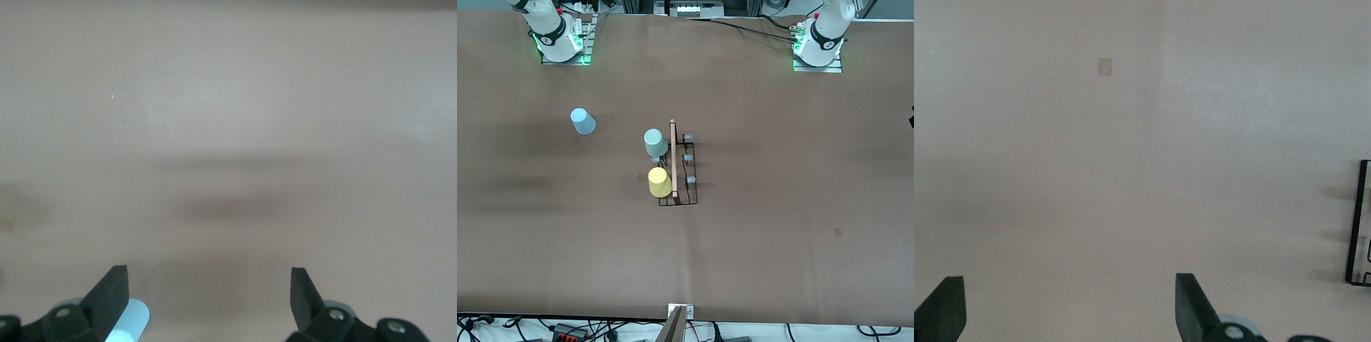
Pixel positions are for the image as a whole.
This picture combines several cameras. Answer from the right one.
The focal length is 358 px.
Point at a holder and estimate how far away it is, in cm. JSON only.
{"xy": [1366, 225], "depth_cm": 63.0}
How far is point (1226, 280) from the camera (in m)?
0.639
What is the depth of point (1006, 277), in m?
0.636
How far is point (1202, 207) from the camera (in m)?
0.629
